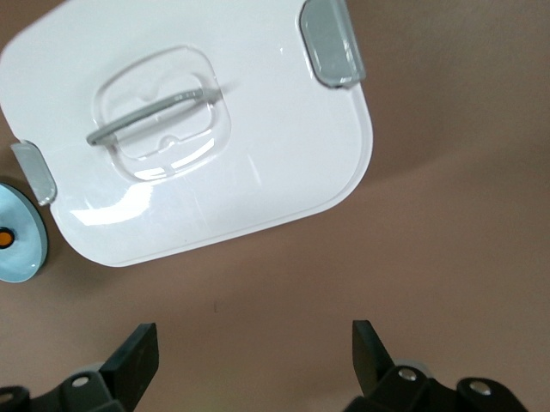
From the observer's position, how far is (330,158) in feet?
0.84

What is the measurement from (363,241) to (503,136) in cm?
19.2

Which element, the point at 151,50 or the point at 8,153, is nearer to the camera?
the point at 151,50

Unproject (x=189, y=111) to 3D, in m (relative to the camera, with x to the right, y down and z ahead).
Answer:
(-0.073, -0.081, 0.278)

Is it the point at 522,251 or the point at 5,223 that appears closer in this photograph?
the point at 522,251

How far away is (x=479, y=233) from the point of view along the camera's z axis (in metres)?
0.39

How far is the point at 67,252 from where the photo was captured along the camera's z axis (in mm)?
557

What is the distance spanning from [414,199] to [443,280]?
11.0 cm

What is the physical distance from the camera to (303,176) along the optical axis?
0.27 m

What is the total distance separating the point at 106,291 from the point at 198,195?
373 millimetres

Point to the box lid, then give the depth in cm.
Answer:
(258, 172), 27.5 cm

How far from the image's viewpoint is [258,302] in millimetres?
486

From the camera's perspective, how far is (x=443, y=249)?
0.40m

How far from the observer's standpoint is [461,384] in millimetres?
98

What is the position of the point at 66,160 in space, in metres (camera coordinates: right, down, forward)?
(-0.204, -0.046, 0.320)

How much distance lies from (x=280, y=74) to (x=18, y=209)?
53.2 centimetres

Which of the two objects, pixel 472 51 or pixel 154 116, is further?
pixel 472 51

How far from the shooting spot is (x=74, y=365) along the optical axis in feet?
2.06
